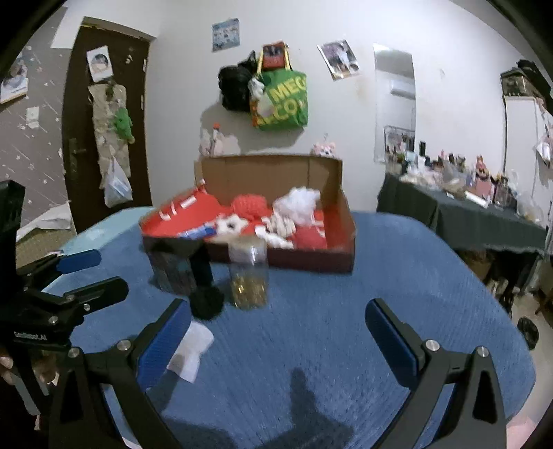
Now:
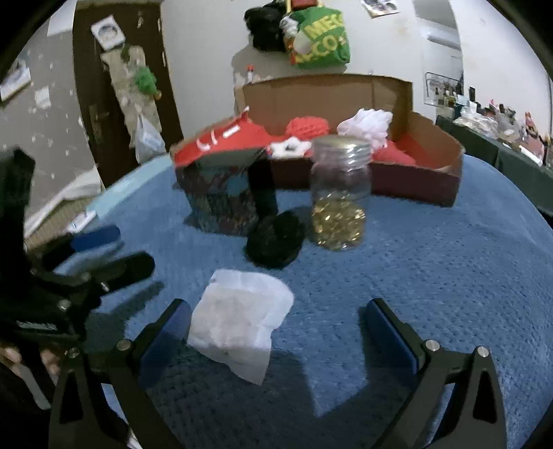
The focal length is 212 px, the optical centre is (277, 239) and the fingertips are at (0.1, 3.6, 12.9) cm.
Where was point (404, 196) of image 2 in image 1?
[310, 269]
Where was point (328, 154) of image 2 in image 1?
[236, 254]
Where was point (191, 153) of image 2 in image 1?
[155, 223]
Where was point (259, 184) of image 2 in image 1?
[200, 261]
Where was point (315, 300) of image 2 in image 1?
[227, 340]
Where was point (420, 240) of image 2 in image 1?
[311, 303]
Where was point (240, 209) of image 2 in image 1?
[185, 280]
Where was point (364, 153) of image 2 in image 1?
[262, 252]
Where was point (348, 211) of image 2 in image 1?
[253, 287]
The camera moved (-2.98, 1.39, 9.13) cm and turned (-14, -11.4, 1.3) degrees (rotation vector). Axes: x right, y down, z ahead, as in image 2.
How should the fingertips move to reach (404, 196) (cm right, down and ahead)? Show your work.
Match in image 1: (310, 269)
Lens distortion: too large to triangulate
Estimated depth ≈ 19.0 cm
Right of the camera ≈ 13.3 cm
Down from the camera ≈ -4.6 cm
Offset = (right, down, depth) - fingertips = (13.3, -4.6, 19.0) - (0.1, 3.6, 12.9) = (13.2, -8.2, 6.1) cm
Between the fingers? no
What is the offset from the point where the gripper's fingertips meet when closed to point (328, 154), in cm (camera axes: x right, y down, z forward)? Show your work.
Match in image 1: (236, 254)
Lens distortion: too large to triangulate
Estimated depth ≈ 11.8 cm
Right of the camera ≈ 3.1 cm
Down from the camera ≈ -5.1 cm
Offset = (right, down, depth) - fingertips = (3.1, -5.1, 11.8) - (0.1, 3.6, 12.9) = (3.0, -8.7, -1.1) cm
Between the fingers? no
